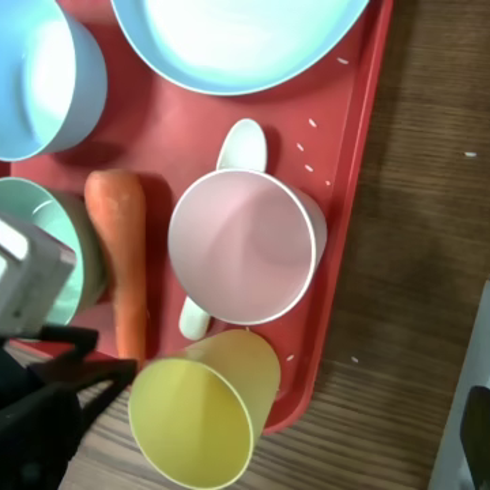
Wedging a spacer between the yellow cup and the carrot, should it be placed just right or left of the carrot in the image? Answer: right
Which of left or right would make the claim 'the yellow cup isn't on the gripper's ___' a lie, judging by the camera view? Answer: left
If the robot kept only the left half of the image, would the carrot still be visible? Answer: yes
